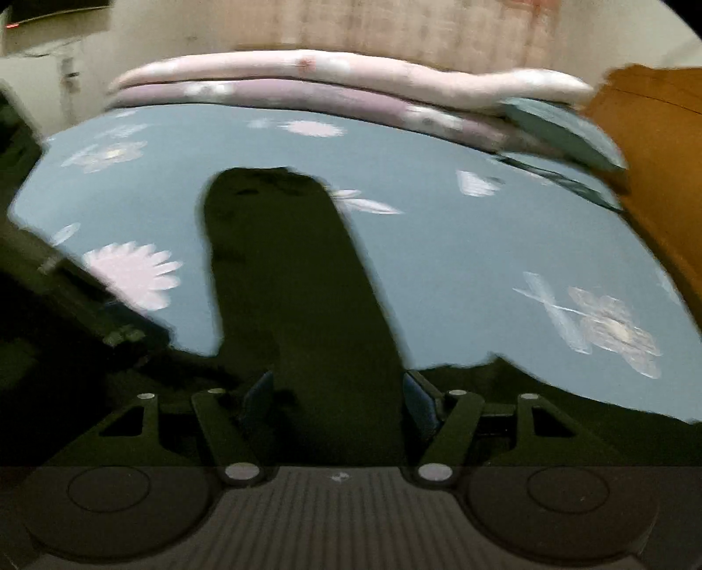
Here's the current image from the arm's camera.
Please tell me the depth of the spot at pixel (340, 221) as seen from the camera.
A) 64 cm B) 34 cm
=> B)
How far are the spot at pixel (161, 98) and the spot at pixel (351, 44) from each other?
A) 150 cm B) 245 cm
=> A)
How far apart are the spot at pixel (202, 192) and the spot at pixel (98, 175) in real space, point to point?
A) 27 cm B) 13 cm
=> A)
